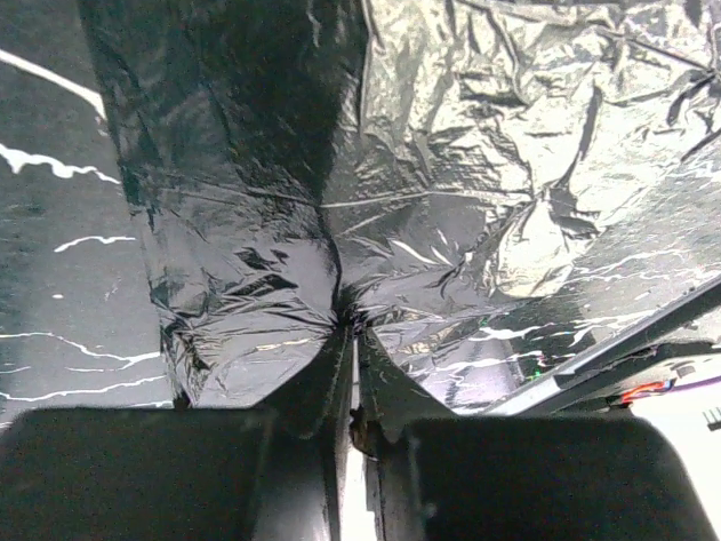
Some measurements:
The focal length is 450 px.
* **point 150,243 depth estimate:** 92 millimeters
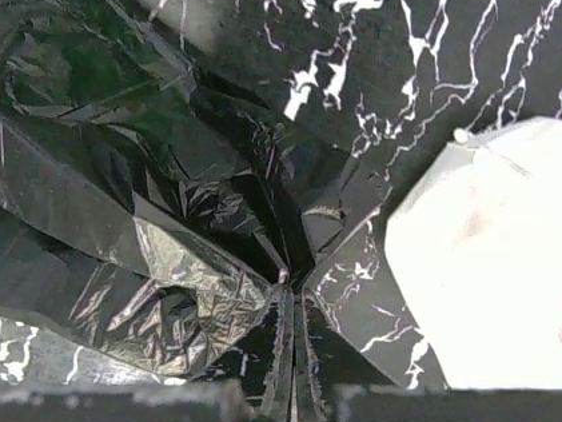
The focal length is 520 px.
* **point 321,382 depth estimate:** 80 millimeters
